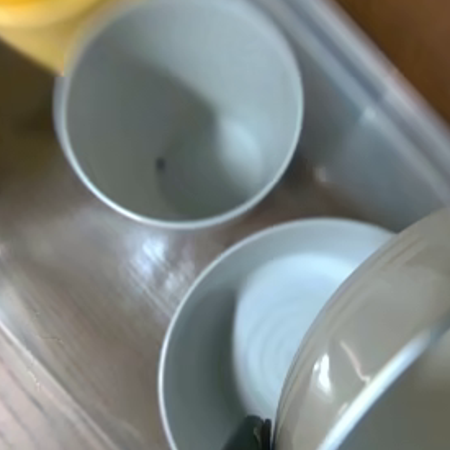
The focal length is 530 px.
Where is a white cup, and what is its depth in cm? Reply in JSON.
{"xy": [180, 85], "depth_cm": 20.4}
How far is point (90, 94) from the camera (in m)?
0.17
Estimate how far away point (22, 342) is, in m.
0.25
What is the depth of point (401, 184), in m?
0.26
